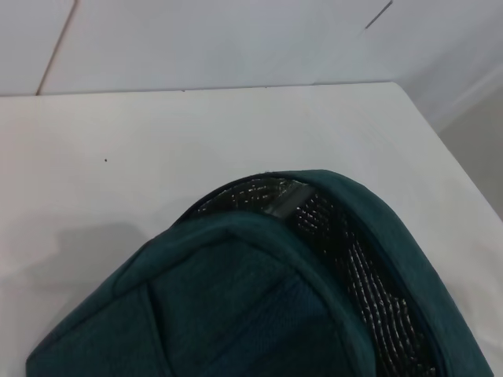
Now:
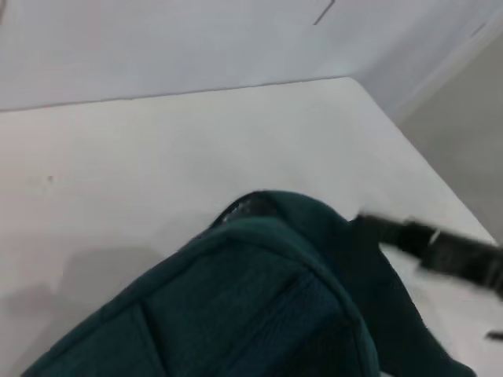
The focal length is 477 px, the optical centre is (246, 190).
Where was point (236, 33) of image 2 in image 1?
[287, 32]
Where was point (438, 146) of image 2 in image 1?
[476, 158]
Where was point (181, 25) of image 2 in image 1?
[237, 22]
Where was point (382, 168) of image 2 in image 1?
[419, 175]
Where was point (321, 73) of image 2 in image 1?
[365, 76]
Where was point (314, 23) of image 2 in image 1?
[364, 27]
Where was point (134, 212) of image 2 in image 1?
[179, 198]
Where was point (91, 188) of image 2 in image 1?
[141, 173]
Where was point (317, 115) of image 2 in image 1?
[358, 117]
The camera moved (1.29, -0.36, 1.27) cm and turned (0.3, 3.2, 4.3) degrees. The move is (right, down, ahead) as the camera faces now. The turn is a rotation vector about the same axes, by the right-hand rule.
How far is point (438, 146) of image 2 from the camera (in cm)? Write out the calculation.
Same point in image 1: (476, 158)
Lens distortion: small
With the camera's turn undone = (476, 158) rotated by (-0.3, -3.2, -4.3) degrees = (441, 146)
Parallax in x = 441 - 438 = 3 px, too small to triangulate
Depth ~ 151.3 cm
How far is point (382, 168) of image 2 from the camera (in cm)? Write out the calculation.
Same point in image 1: (419, 175)
Lens distortion: small
With the camera's turn undone = (419, 175) rotated by (-0.3, -3.2, -4.3) degrees = (388, 166)
Parallax in x = 388 - 382 = 6 px, too small to triangulate
Depth ~ 71.6 cm
